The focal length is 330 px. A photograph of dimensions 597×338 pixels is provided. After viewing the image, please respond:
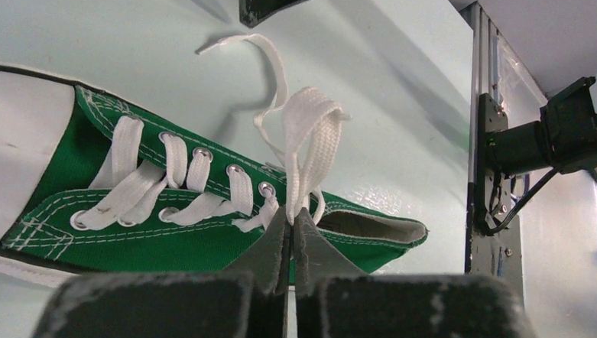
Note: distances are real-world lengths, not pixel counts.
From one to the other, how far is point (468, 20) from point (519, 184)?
1.016 feet

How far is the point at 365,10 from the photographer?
1.234 ft

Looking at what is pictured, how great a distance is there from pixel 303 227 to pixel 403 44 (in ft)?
1.197

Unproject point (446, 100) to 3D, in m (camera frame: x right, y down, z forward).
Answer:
(0.196, -0.091, 0.436)

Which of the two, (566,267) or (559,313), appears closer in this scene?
(559,313)

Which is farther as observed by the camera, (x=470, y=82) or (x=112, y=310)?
(x=470, y=82)

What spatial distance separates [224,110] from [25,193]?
0.131 m

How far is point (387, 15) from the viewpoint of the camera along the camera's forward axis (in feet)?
1.320

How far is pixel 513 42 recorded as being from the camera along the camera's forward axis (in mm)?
640

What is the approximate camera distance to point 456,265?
1.163ft

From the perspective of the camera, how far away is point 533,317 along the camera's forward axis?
16.64 inches

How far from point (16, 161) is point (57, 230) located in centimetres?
3.1

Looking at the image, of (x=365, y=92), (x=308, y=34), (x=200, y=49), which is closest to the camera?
(x=200, y=49)

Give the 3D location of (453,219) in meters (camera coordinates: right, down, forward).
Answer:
(0.177, 0.058, 0.373)

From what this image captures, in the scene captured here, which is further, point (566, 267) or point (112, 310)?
point (566, 267)

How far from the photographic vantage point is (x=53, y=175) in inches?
5.16

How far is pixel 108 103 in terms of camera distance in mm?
150

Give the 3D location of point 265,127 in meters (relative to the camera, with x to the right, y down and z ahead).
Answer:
(-0.025, -0.032, 0.251)

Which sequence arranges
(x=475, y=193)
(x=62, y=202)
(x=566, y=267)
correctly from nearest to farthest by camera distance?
(x=62, y=202) → (x=475, y=193) → (x=566, y=267)

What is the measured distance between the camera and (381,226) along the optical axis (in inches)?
8.33

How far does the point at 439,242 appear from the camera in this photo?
0.347 metres

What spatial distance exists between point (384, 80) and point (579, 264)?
20.72 inches

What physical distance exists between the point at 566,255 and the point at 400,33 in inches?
18.84
